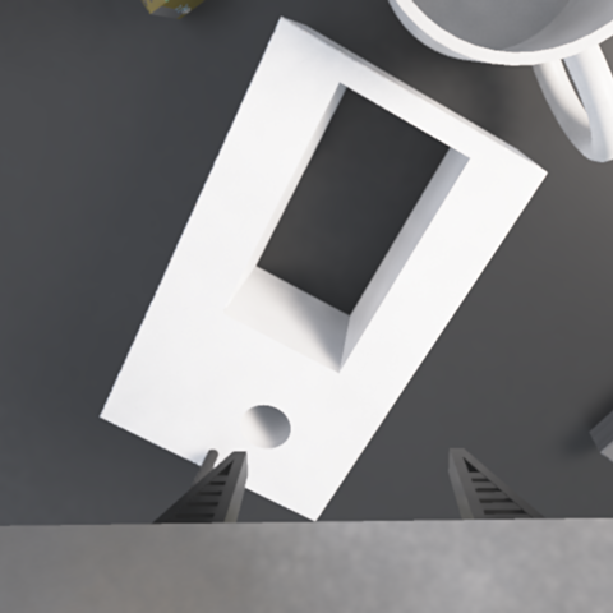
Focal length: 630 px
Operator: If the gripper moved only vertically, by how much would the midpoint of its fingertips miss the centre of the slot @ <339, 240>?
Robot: about 1.3 in
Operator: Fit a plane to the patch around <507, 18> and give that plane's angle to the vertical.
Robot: about 90°
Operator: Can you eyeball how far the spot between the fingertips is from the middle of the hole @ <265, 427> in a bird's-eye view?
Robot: about 2.5 in
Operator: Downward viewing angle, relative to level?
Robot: about 67°
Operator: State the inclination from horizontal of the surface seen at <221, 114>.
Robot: about 0°
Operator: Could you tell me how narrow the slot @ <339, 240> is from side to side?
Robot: about 2.0 in
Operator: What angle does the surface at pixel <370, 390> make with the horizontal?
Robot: about 0°
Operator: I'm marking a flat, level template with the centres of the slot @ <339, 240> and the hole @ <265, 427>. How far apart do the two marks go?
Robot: about 3.4 in
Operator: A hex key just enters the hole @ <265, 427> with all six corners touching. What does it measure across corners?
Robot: about 0.9 in
